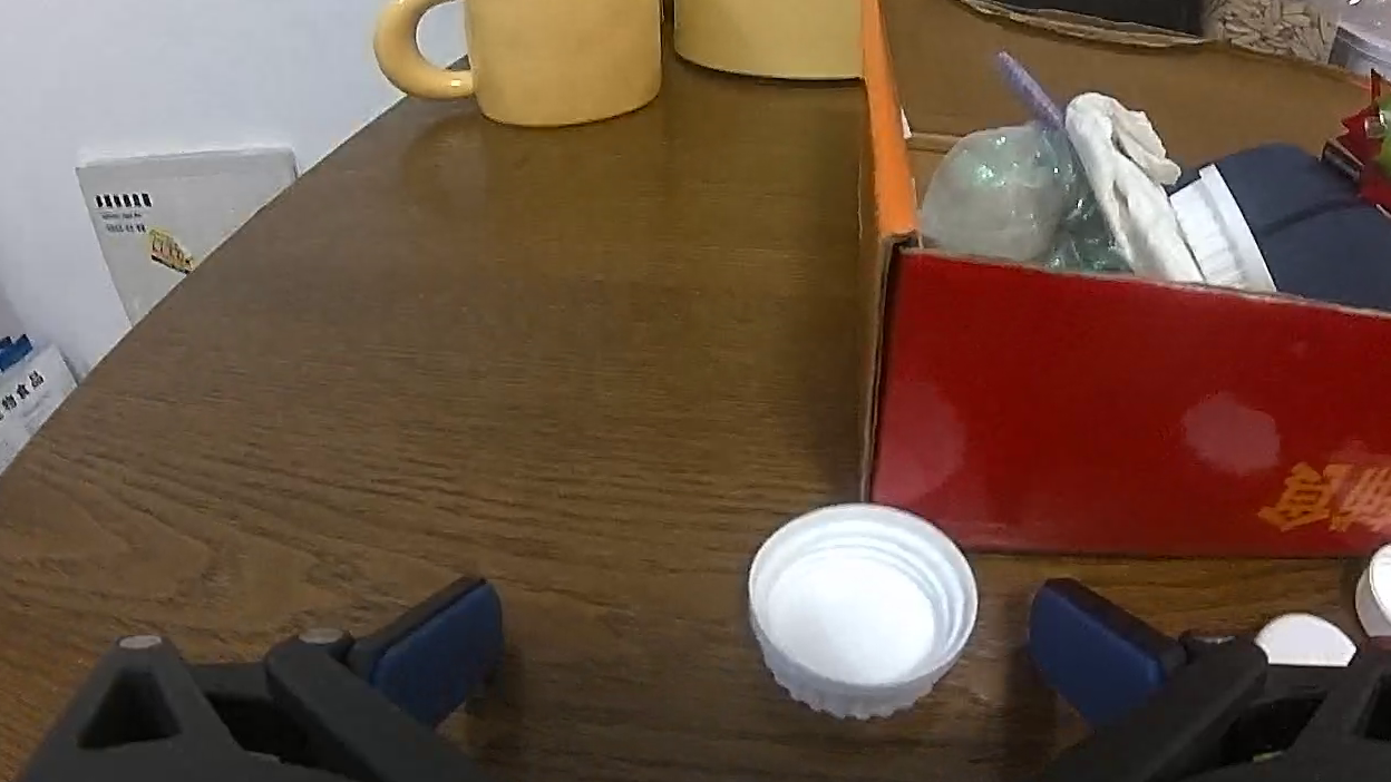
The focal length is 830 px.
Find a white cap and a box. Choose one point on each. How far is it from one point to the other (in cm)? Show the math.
White cap: pixel (862, 599), depth ≈ 14.6 cm
Box: pixel (1036, 408), depth ≈ 14.4 cm
Difference across the image ≈ 4.6 cm
Depth difference = 14.6 - 14.4 = 0.2 cm
Total distance = √(difference across the image² + depth difference²) = √(4.6² + 0.2²) = 4.6 cm
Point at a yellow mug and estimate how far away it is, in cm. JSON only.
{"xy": [558, 21], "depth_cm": 34.0}
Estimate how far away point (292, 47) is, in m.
0.71
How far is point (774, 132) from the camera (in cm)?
36.2
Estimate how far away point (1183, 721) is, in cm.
7.4
